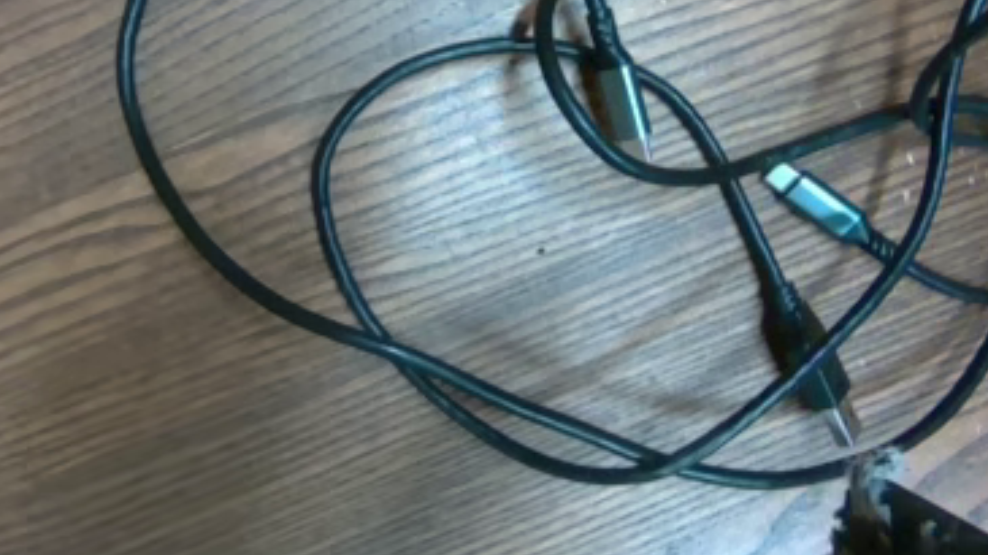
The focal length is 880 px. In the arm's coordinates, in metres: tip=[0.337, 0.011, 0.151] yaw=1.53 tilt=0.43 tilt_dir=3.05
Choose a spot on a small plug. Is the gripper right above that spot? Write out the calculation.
Small plug: at (791, 323)
Spot straight below the gripper: (402, 307)
Error right in the image ≈ 0.110 m
Error up in the image ≈ -0.004 m
Image right, in the arm's axes = (cos(yaw), sin(yaw)) = (cos(1.53), sin(1.53)) = (0.041, 0.999)
Image up, in the arm's axes = (-sin(yaw), cos(yaw)) = (-0.999, 0.041)
Move = error right × image right + error up × image up = 0.110 × (0.041, 0.999) + (-0.004) × (-0.999, 0.041) = (0.009, 0.110) m
Goal = tip + move = (0.337, 0.011) + (0.009, 0.110) = (0.346, 0.121) m
Length of the move = √(0.009² + 0.110²) = 0.110 m
Lined up (within 0.02 m)? 0.110 ≥ 0.02, so no
